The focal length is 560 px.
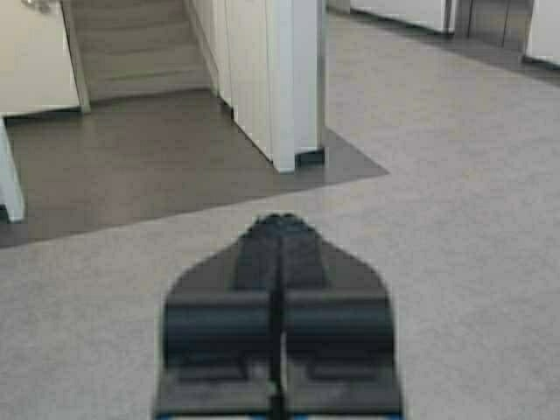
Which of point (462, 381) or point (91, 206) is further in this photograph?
point (91, 206)

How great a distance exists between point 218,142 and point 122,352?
1.86 metres

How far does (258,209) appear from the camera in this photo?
259.8 centimetres

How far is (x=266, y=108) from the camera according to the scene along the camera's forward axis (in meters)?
3.08

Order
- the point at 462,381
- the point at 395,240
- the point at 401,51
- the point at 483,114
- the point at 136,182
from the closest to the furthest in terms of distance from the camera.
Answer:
1. the point at 462,381
2. the point at 395,240
3. the point at 136,182
4. the point at 483,114
5. the point at 401,51

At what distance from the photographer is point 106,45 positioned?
450.7cm

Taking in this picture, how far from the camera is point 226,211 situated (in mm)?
2629

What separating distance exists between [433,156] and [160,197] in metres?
1.48

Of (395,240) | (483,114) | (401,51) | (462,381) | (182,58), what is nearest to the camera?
(462,381)

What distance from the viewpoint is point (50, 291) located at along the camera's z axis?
210.3cm

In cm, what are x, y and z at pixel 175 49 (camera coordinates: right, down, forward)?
(-99.8, -117.9, 458.2)

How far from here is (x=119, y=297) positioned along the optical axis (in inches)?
80.90

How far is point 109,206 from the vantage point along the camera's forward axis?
8.904 ft

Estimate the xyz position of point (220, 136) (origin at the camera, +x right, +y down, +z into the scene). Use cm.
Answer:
(-48.8, -36.9, 354.0)

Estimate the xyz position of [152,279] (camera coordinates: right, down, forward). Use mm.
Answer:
(-554, 319, 2148)

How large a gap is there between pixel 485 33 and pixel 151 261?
4.67 metres

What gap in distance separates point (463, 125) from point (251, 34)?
144.8 cm

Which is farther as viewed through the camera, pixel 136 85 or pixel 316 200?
pixel 136 85

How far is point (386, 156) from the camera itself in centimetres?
316.2

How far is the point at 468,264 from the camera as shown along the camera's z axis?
84.82 inches

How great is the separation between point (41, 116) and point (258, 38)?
1.86 m

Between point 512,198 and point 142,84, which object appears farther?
point 142,84

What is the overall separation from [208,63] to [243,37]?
128.9cm
